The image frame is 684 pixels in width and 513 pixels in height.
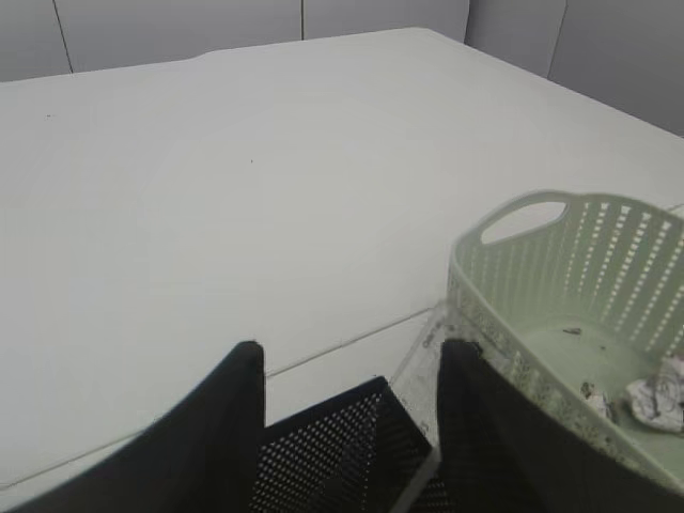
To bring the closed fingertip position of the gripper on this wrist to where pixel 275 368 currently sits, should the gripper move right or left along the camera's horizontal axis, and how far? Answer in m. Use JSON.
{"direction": "left", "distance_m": 0.043}

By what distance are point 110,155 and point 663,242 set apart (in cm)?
48.0

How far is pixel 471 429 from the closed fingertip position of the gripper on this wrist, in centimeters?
3.4

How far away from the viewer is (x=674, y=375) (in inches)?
11.76

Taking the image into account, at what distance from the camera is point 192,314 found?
35.1cm

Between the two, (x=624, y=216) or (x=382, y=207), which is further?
(x=382, y=207)

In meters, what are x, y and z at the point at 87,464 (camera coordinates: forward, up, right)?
(0.264, -0.112, -0.127)

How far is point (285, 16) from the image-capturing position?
3.184 ft

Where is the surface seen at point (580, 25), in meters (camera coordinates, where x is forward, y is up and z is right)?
(0.948, 0.381, 0.425)

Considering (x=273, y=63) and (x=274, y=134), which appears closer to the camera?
(x=274, y=134)

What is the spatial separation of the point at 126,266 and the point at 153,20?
2.091 feet

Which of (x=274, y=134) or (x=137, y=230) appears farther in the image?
(x=274, y=134)

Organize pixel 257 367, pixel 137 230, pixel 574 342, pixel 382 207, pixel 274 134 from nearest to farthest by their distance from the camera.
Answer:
pixel 257 367 → pixel 574 342 → pixel 137 230 → pixel 382 207 → pixel 274 134

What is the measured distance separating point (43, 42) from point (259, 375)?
2.986 feet

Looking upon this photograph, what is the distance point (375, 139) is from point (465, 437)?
0.512 meters

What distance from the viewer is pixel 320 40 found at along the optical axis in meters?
0.889

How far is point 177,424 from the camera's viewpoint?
0.083 m

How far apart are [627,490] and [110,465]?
6.7 cm

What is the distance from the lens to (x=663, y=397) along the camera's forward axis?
0.973ft

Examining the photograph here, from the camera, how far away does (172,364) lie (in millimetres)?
316

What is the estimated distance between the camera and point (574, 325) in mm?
358

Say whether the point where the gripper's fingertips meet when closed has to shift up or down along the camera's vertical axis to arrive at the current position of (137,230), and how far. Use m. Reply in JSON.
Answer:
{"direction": "up", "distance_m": 0.038}

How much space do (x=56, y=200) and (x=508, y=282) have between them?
0.378 meters

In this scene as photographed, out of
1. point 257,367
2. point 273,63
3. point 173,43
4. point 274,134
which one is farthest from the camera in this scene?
point 173,43

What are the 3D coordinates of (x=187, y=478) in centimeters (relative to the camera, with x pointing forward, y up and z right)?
(6.9, -3.1, -2.0)

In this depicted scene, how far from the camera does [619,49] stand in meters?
0.884

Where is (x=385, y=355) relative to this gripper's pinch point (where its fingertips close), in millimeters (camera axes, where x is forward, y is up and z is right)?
(211, -42, 24)
